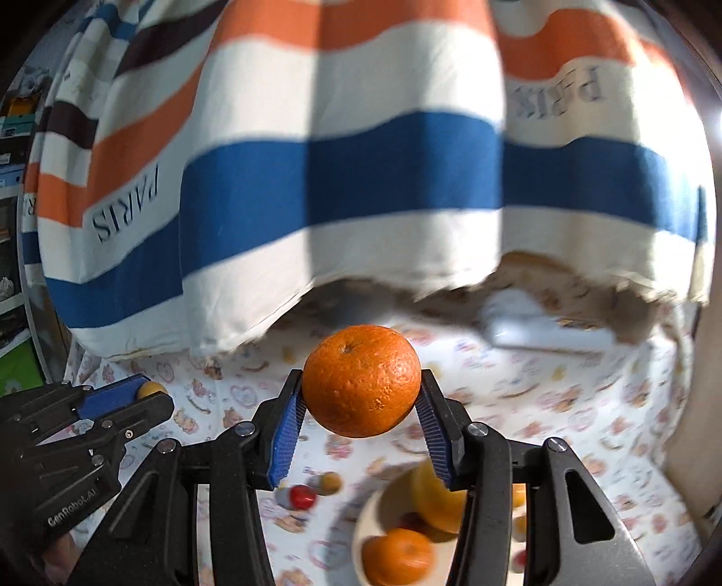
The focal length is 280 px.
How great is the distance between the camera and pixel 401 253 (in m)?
0.167

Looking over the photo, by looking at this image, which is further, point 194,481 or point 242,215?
point 242,215

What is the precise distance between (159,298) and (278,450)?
0.674ft

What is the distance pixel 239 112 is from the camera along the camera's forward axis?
0.113 meters

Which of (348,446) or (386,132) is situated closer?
(386,132)

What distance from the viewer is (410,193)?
0.497 ft

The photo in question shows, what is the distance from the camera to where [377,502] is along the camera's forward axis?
0.624ft

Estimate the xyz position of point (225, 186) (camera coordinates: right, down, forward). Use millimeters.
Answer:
(-70, -60, 121)

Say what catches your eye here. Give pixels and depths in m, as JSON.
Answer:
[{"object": "small red fruit", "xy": [303, 496], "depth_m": 0.196}, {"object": "plate", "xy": [368, 514], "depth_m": 0.177}, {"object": "orange", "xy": [361, 380], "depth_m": 0.092}]

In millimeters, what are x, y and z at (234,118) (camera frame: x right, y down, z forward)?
(-68, -99, 113)

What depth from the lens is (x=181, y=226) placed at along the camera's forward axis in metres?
0.132

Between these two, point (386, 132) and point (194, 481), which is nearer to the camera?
point (194, 481)

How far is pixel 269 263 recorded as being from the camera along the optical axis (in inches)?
5.90

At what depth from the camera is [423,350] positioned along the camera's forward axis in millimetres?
231

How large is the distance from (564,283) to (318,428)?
0.364 metres

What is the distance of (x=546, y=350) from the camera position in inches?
8.26

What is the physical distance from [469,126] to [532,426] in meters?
0.287

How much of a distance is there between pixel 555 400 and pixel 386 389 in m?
0.245
